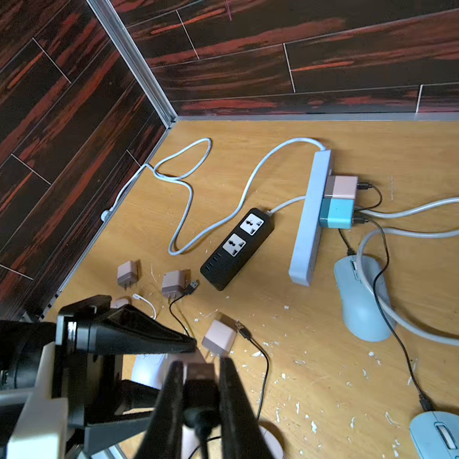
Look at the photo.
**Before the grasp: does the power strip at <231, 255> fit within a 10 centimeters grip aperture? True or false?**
True

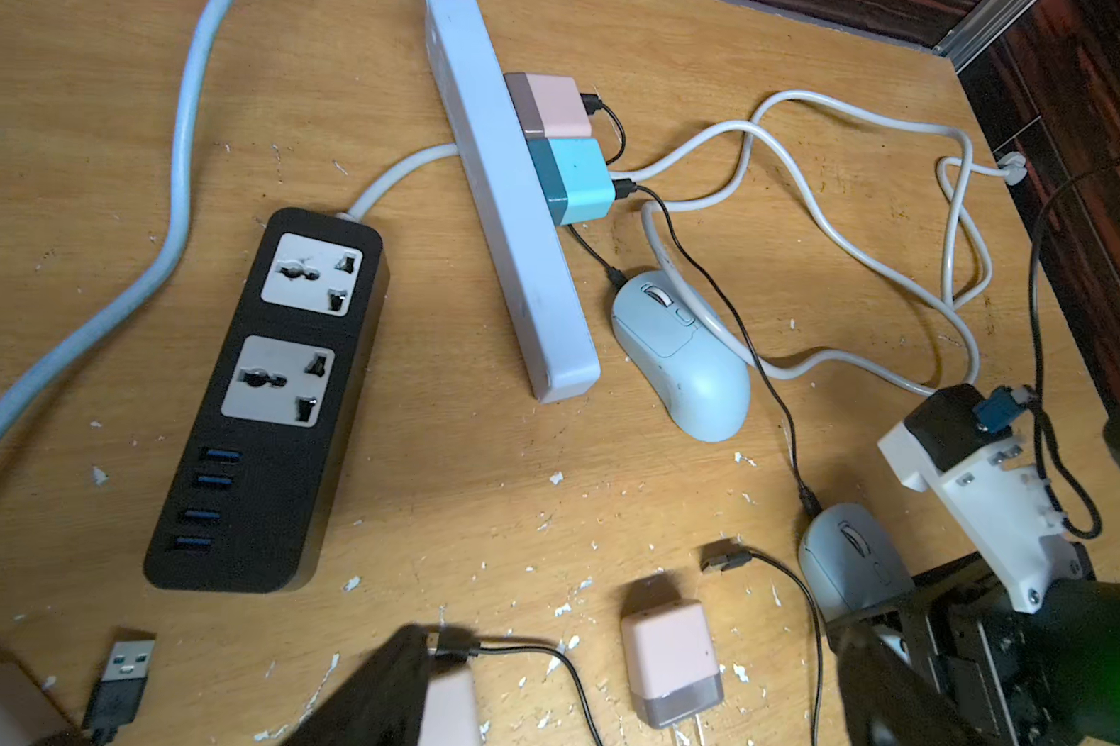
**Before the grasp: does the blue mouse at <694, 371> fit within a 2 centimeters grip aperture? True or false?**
False

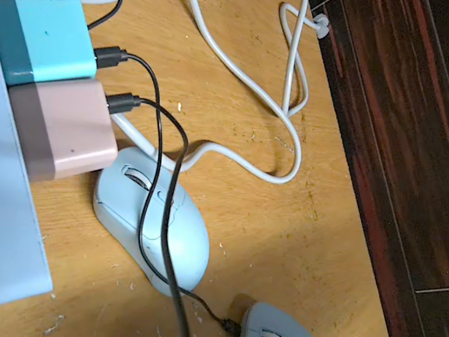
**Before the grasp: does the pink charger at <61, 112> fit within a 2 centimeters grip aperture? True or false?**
False

